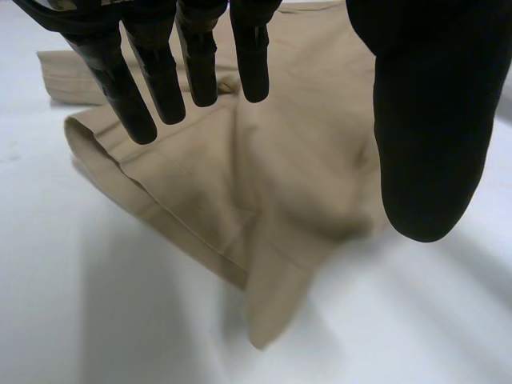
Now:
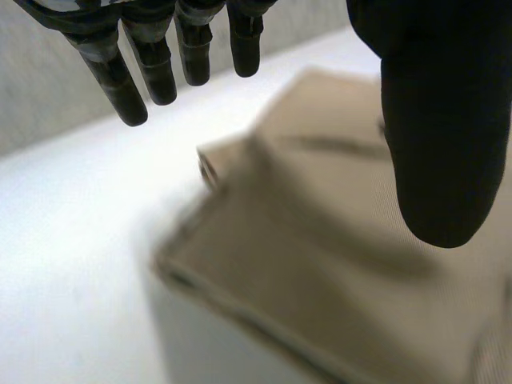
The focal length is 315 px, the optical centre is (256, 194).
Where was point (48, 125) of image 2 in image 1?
out of view
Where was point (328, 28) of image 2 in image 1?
out of view
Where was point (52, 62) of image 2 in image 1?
out of view
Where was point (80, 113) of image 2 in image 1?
out of view
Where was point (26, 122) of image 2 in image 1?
out of view
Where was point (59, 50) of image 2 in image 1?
out of view
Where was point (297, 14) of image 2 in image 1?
out of view
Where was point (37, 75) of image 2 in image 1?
out of view
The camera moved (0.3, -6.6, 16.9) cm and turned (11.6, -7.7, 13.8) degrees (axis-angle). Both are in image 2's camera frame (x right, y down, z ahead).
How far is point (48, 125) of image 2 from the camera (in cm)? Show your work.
Match in image 1: out of view, so can't triangulate
Depth by eye ≈ 59.3 cm
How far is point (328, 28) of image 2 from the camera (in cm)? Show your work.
Match in image 1: out of view, so can't triangulate
Depth by eye ≈ 80.2 cm
